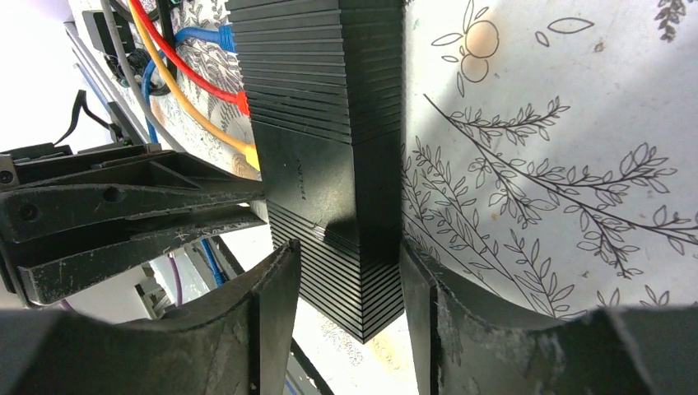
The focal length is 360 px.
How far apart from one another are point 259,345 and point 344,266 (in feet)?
0.20

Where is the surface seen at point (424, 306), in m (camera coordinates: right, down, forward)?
(0.020, 0.030, 0.101)

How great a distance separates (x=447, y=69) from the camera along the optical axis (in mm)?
109

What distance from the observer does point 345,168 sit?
12.0 centimetres

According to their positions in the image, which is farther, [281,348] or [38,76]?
[38,76]

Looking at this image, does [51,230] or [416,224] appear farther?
[51,230]

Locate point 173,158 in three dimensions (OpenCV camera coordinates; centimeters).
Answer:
(-11.7, -2.8, 23.1)

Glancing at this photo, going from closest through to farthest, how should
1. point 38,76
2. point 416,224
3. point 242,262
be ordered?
1. point 416,224
2. point 242,262
3. point 38,76

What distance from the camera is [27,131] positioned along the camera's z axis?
64.3 cm

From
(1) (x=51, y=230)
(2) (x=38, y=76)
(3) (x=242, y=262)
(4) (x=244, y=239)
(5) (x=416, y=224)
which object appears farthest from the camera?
(2) (x=38, y=76)

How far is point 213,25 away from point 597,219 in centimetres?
21.5

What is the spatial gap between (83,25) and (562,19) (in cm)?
60.4

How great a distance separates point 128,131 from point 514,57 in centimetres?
51.5

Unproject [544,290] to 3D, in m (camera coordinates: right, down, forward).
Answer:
(0.061, 0.028, 0.111)

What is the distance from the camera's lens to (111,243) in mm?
185

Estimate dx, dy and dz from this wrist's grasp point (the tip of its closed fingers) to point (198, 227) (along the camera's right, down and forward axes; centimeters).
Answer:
(-8.6, -0.4, 5.1)

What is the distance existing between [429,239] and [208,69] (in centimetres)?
18.6

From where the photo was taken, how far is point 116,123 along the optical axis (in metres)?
0.50

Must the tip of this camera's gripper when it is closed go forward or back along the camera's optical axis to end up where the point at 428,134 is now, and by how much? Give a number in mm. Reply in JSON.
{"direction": "back", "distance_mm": 26}

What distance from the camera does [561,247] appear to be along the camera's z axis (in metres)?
0.10

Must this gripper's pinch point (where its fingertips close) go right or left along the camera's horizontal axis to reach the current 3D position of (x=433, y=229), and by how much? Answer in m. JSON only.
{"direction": "right", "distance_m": 0.032}

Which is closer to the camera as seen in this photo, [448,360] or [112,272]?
[448,360]

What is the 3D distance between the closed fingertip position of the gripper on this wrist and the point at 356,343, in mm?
99

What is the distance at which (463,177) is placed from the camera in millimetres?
119

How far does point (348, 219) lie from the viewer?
0.423ft

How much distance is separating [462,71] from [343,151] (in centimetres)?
4.4

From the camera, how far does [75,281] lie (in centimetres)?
17.7
